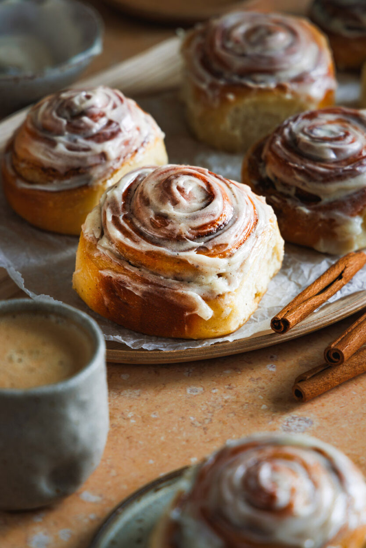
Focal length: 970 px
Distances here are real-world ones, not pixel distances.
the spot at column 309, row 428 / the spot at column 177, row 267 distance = 3.4 in.
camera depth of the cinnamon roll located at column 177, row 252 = 16.3 in.
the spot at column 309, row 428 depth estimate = 15.6 in.
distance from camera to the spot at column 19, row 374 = 13.8 in.
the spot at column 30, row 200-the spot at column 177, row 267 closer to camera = The spot at column 177, row 267.
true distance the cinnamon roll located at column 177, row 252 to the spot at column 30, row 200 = 4.2 in.
